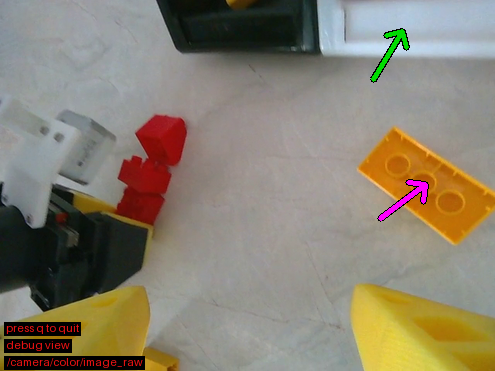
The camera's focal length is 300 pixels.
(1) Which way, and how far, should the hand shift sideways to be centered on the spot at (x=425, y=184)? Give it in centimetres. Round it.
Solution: 10 centimetres to the right
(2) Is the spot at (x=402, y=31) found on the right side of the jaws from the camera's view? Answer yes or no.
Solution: yes
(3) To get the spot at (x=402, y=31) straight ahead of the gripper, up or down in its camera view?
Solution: up
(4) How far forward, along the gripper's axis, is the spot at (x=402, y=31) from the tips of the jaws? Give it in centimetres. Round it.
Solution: 11 centimetres
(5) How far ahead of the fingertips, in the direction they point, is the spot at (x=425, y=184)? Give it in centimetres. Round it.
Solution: 8 centimetres
